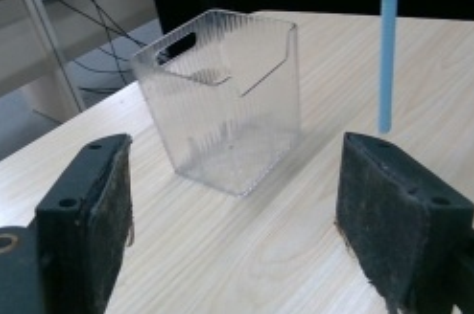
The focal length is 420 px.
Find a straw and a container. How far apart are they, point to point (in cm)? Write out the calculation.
Straw: at (384, 121), depth ≈ 26.7 cm
Container: at (229, 102), depth ≈ 28.4 cm
Gap in the image plane ≈ 10.0 cm
Depth gap = 28.4 - 26.7 = 1.7 cm
Total distance = sqrt(gap in the image plane^2 + depth gap^2) = sqrt(10.0^2 + 1.7^2) = 10.1 cm
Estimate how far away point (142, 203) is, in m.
0.35
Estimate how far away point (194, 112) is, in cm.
30.2
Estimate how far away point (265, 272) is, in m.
0.27
